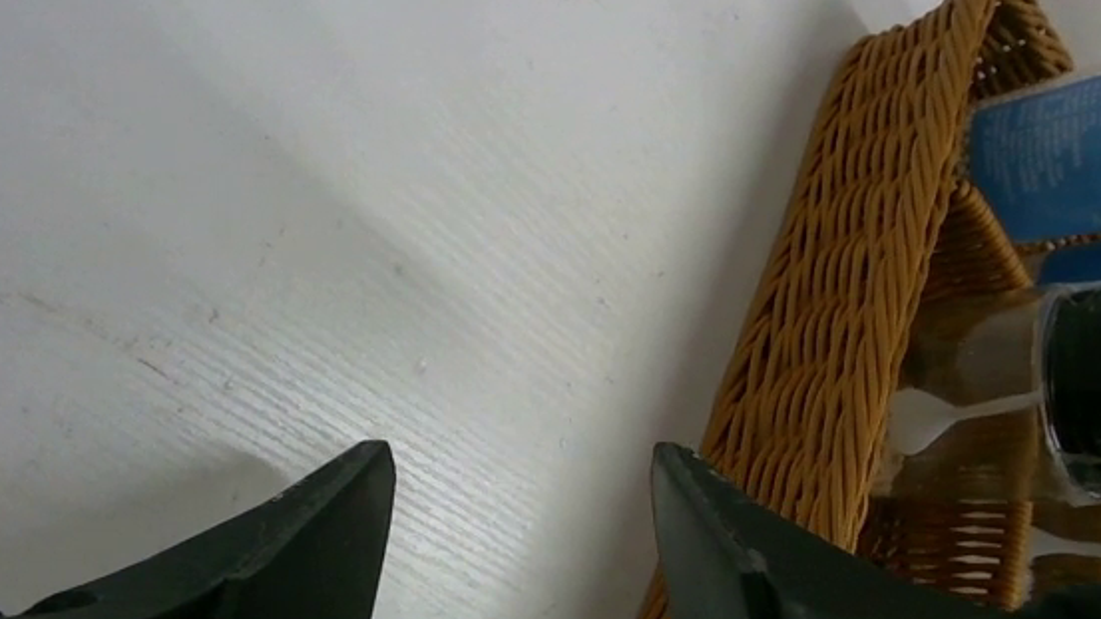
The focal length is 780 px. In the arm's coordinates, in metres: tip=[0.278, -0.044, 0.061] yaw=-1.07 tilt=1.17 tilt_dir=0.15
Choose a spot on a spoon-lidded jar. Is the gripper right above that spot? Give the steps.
Spoon-lidded jar: at (1040, 393)
Spot straight below the gripper: (396, 469)
Offset right in the image ≈ 0.137 m
Offset up in the image ≈ 0.020 m
Image right, in the arm's axes = (cos(yaw), sin(yaw)) = (cos(-1.07), sin(-1.07)) = (0.480, -0.877)
Image up, in the arm's axes = (-sin(yaw), cos(yaw)) = (0.877, 0.480)
Move = offset right × image right + offset up × image up = 0.137 × (0.480, -0.877) + 0.020 × (0.877, 0.480) = (0.083, -0.111) m
Goal = tip + move = (0.278, -0.044) + (0.083, -0.111) = (0.361, -0.155) m
Length of the move = √(0.083² + (-0.111)²) = 0.139 m
Lined up (within 0.02 m)? 0.139 ≥ 0.02, so no
